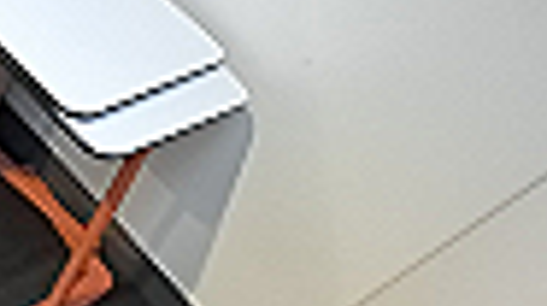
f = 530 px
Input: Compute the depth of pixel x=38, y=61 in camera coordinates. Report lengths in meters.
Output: 0.643 meters
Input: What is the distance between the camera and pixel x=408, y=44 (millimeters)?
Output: 927 millimeters
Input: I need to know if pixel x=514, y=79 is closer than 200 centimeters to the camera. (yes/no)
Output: Yes
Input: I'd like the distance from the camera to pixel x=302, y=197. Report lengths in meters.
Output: 1.086 meters
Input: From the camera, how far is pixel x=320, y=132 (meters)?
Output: 1.032 meters
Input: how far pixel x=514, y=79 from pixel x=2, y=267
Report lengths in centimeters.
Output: 107.4 centimeters
